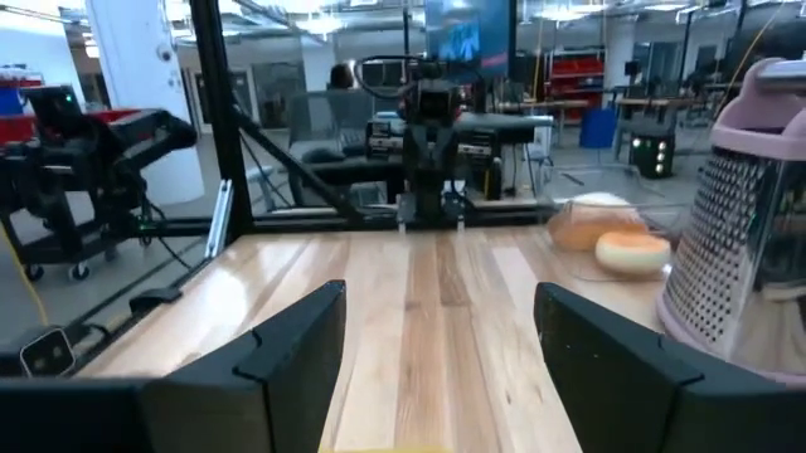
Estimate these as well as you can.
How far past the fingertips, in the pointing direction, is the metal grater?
Something like 0.193 m.

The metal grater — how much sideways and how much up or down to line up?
0.258 m to the right and 0.121 m down to line up with the metal grater.

